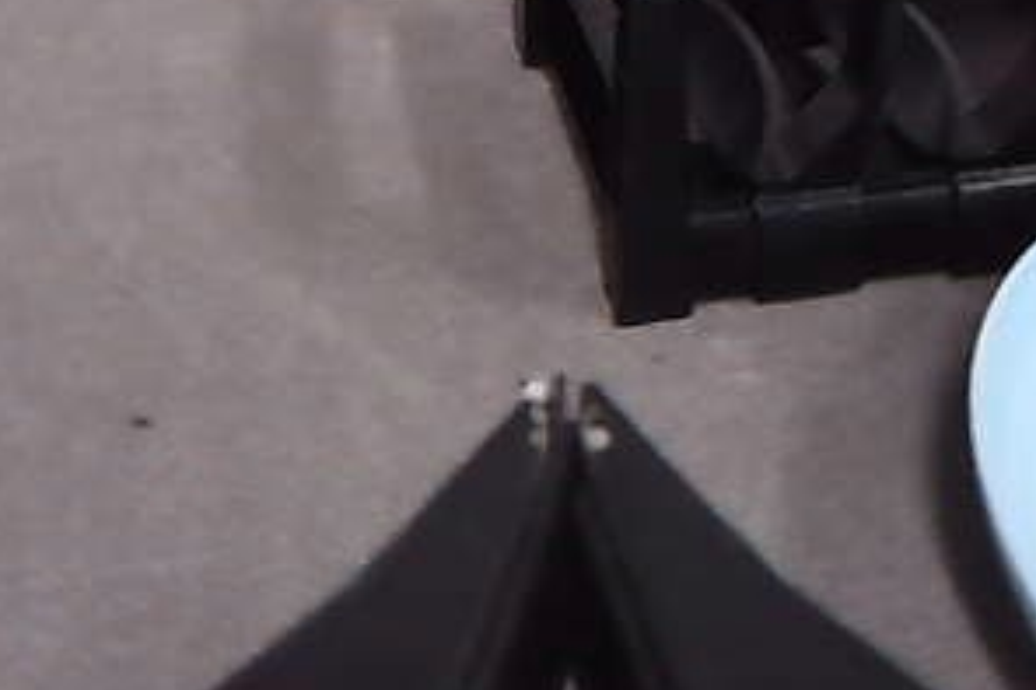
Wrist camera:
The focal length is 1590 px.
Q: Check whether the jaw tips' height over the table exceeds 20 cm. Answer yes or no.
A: no
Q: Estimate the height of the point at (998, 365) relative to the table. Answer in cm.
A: 2.1
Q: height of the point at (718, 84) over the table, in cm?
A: 2.1
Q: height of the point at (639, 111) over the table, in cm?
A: 4.9
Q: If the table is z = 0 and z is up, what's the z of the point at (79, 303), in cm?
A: 0.0
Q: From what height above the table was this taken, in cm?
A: 21.5
